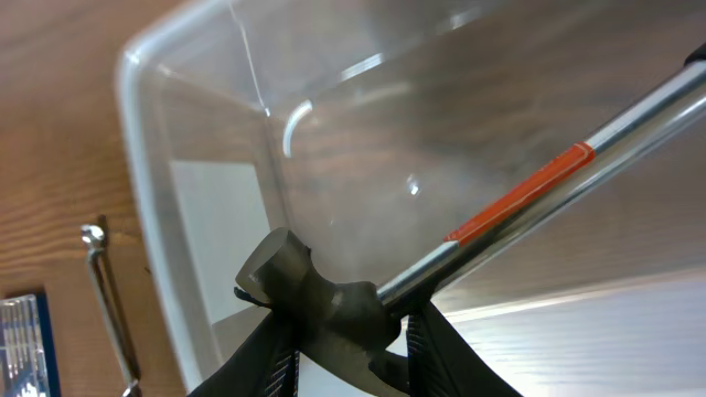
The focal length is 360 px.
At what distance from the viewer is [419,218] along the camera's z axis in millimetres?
214

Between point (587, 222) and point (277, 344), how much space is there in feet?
0.576

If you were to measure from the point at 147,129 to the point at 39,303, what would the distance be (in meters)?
0.317

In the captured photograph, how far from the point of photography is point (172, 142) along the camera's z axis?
0.567 feet

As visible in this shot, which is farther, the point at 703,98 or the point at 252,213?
the point at 252,213

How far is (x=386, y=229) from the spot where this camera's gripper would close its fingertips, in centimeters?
12.9

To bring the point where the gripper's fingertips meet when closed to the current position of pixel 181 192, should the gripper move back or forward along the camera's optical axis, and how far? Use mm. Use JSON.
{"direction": "forward", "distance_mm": 74}

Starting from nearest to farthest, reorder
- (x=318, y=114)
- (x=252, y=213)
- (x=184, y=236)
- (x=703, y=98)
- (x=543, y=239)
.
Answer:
1. (x=703, y=98)
2. (x=184, y=236)
3. (x=543, y=239)
4. (x=252, y=213)
5. (x=318, y=114)

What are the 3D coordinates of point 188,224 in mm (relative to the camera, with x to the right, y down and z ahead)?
(-76, 13, 167)

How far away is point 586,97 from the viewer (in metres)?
0.180

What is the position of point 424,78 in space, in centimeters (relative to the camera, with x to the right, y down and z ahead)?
(4.4, -7.0, 21.1)

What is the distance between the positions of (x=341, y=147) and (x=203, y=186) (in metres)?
0.089

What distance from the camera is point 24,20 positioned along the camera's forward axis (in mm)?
359

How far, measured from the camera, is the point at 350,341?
3.36 inches

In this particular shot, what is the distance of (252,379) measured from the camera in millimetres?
59

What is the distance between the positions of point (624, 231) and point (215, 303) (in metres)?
0.201

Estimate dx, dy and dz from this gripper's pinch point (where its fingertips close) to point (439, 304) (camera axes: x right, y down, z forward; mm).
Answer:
(53, 29, 115)

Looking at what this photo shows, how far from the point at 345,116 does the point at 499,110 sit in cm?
9.1

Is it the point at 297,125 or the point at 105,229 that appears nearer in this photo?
the point at 297,125

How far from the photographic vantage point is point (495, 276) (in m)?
0.198

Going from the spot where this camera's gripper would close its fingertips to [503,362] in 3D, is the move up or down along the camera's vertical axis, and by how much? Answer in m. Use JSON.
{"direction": "down", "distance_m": 0.057}

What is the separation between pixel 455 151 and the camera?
0.205 meters

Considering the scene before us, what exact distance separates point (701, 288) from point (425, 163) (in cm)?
14.2

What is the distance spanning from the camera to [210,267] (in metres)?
0.169

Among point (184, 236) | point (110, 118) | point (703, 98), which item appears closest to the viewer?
point (703, 98)

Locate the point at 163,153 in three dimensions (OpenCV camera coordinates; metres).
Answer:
(-0.087, -0.020, 0.166)

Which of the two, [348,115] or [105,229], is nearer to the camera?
[348,115]
